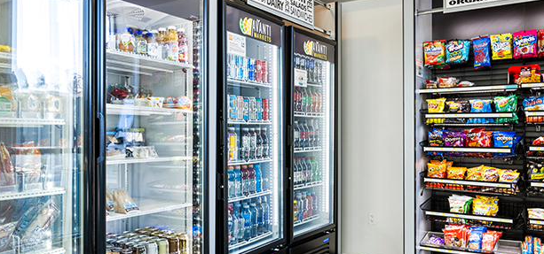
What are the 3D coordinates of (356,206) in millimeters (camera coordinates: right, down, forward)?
(928, 887, 5270)

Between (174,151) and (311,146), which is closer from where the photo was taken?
(174,151)

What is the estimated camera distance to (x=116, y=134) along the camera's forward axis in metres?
2.75

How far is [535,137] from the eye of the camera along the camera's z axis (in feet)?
13.4

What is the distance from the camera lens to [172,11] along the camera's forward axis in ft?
9.52

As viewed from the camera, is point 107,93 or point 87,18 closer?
point 87,18

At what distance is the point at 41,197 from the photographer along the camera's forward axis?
2260mm

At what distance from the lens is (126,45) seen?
2.63 metres

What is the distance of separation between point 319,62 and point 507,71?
166 cm

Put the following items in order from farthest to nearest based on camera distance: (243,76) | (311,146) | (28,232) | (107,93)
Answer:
(311,146) → (243,76) → (107,93) → (28,232)

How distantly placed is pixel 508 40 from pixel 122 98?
312 centimetres

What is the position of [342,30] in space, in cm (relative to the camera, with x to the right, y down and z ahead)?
(78, -110, 534)

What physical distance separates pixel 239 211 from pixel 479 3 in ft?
8.20

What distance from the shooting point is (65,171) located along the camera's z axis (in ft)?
7.40

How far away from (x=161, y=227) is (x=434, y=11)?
277cm

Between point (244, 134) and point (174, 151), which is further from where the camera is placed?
point (244, 134)

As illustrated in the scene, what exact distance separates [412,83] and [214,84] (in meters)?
1.78

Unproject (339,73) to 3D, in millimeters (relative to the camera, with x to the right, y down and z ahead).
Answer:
(707, -575, 5011)

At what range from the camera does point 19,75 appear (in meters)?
2.12

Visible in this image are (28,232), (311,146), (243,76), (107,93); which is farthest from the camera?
(311,146)

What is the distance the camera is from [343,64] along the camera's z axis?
532 centimetres

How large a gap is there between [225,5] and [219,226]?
156cm

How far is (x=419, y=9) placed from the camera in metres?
4.08
